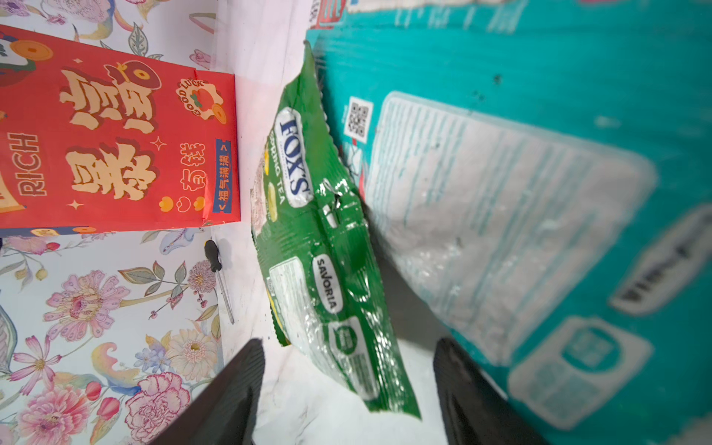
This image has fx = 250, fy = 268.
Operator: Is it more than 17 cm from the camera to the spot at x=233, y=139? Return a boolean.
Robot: true
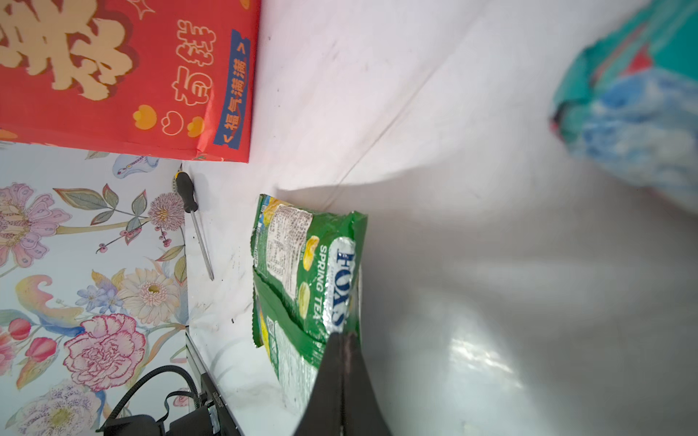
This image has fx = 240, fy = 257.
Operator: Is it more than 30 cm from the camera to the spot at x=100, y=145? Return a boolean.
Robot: false
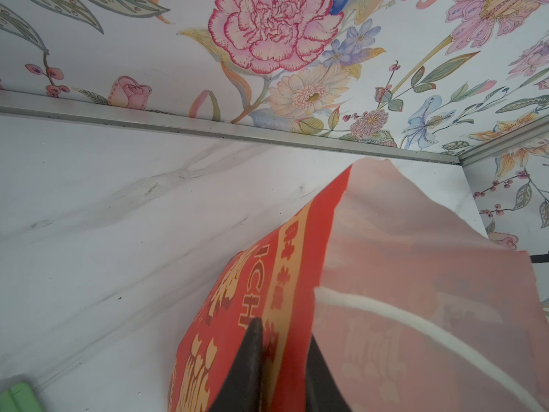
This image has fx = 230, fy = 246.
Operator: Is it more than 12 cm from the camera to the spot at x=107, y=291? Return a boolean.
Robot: true
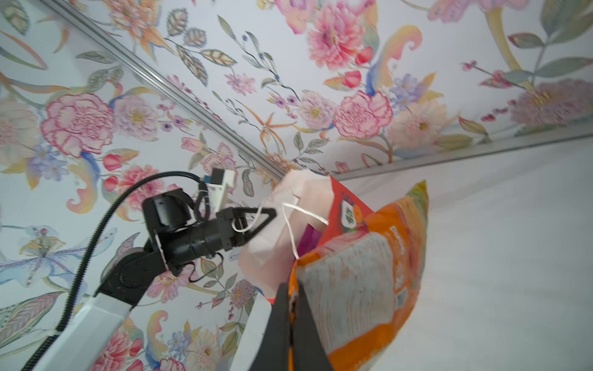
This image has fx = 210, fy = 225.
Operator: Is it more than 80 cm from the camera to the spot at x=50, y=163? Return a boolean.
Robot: false
